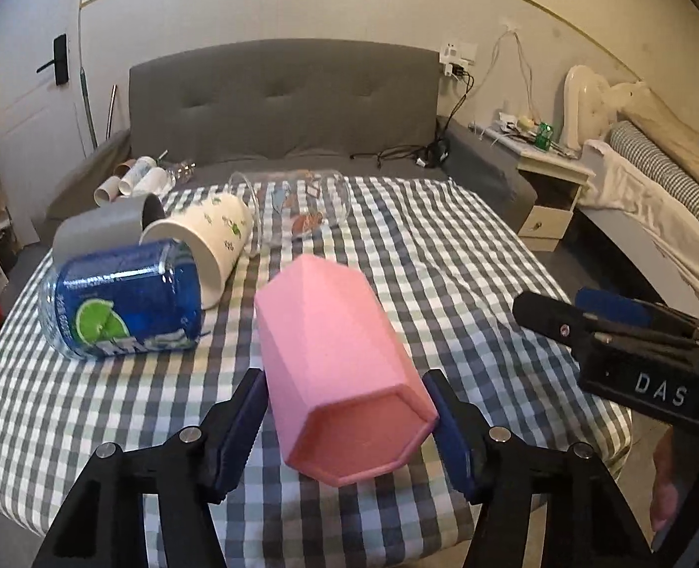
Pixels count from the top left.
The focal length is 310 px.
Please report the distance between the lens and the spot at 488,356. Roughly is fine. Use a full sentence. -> From where the picture was taken, the spot at 488,356 is about 8 inches away.
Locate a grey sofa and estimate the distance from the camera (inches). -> 281,115, 37 inches
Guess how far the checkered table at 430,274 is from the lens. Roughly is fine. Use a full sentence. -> The checkered table at 430,274 is at a depth of 10 inches.
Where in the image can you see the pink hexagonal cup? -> 335,354
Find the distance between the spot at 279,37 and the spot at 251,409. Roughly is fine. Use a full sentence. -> In the real scene, the spot at 279,37 and the spot at 251,409 are separated by 49 inches, point to point.
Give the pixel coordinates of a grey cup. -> 106,227
